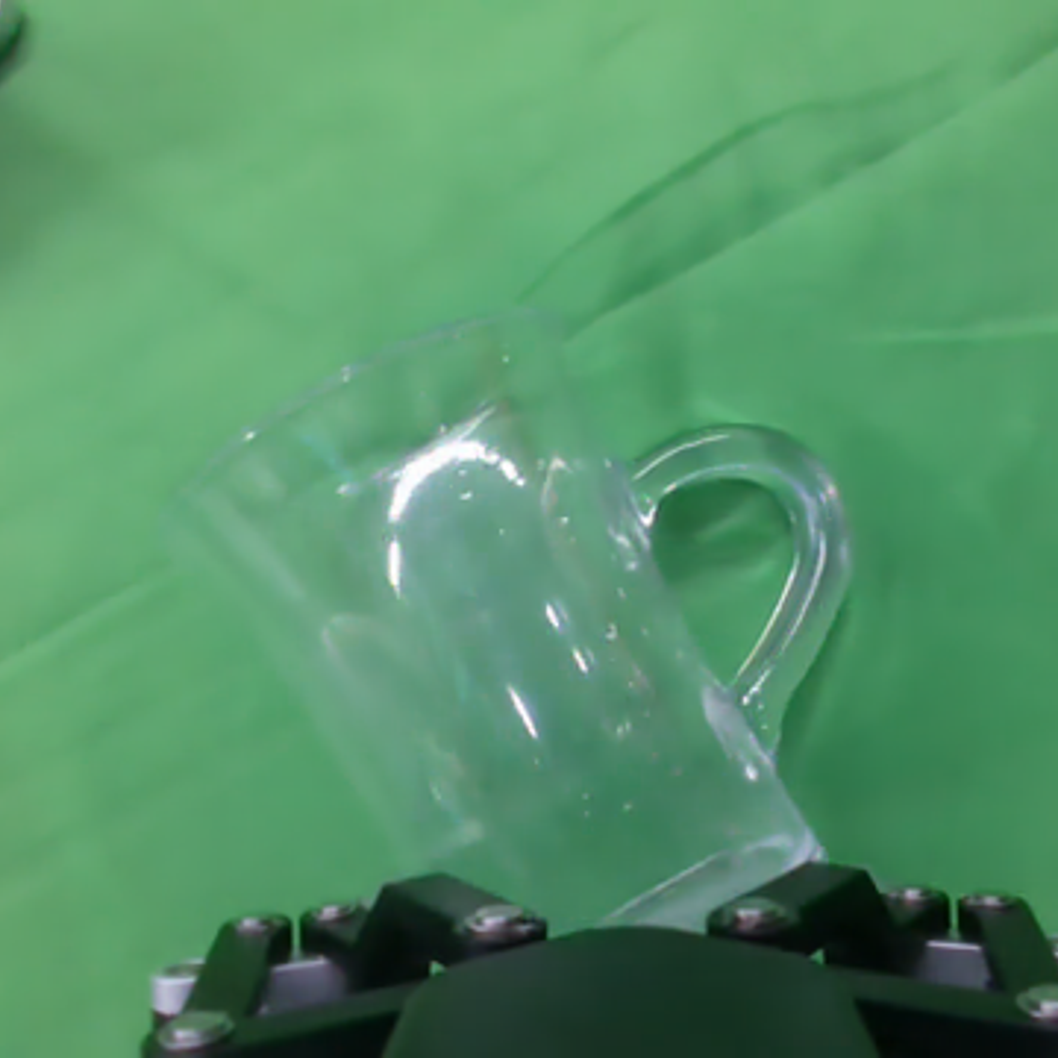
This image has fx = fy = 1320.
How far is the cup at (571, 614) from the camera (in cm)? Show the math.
Actual size ≈ 12.7 cm
Opposite edges: (349, 772), (803, 451)
Size in pixels = √((803 - 349)² + (772 - 451)²) = 556 px
Depth = focal length × actual size / size in pixels = 1320 × 12.7 / 556 = 30.2 cm
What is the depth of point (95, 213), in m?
0.336
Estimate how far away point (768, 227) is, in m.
0.312
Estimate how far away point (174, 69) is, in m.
0.337
